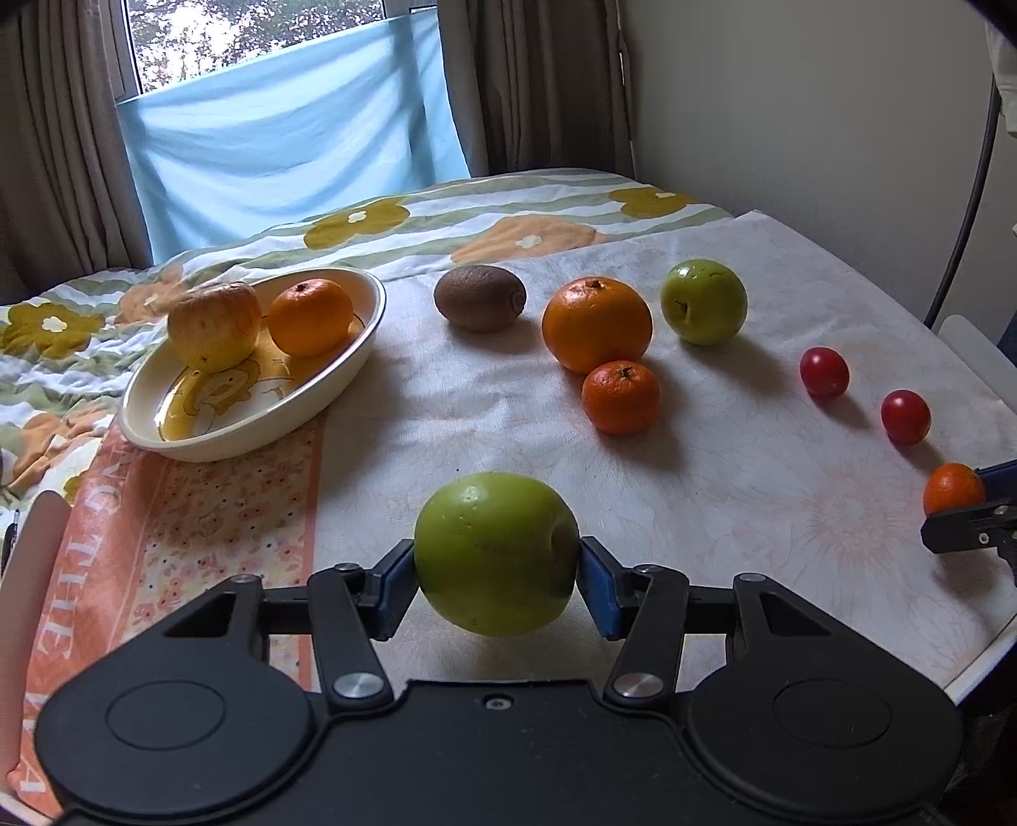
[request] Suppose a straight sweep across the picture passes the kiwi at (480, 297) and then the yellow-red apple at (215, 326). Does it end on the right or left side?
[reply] left
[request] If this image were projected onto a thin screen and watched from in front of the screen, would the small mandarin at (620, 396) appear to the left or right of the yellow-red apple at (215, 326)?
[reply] right
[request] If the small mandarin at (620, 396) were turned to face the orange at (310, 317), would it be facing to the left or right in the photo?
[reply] left
